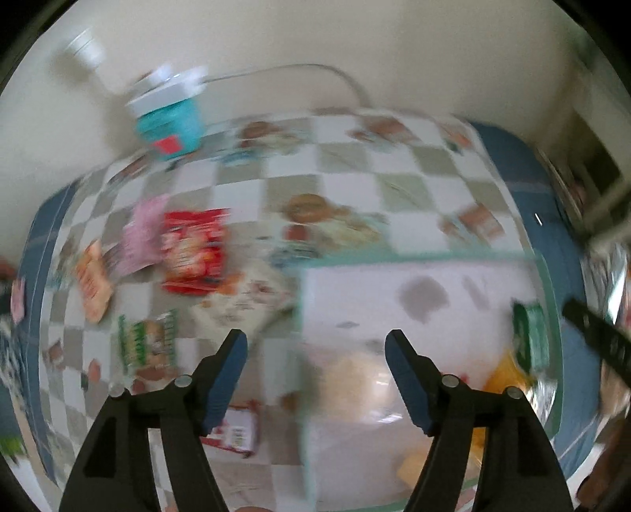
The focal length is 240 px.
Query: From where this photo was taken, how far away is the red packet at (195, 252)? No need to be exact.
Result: 20 cm
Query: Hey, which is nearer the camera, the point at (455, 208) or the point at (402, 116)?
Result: the point at (455, 208)
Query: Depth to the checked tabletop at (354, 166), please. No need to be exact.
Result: 28 cm
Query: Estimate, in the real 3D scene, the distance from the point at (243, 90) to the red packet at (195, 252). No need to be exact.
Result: 27 cm
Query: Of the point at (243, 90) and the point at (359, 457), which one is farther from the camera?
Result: the point at (243, 90)
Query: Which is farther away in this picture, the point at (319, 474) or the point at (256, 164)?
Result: the point at (256, 164)
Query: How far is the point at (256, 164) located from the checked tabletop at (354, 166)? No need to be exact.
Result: 12 cm
